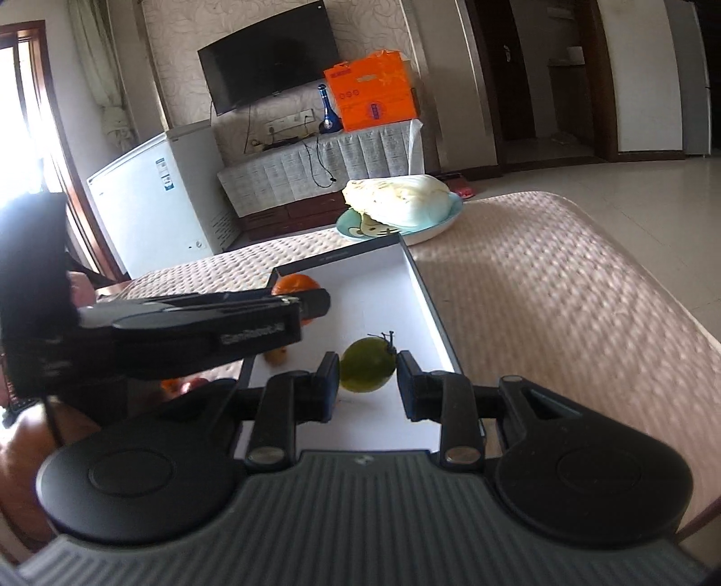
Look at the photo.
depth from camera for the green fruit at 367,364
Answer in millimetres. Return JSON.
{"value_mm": 143}
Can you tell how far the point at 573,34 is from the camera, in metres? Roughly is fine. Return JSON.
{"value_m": 2.20}
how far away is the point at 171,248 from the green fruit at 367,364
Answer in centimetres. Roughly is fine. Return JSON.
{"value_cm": 215}
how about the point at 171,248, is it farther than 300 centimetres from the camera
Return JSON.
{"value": false}
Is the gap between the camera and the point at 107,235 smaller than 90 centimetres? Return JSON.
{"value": false}
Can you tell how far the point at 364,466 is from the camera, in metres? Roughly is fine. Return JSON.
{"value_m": 0.05}
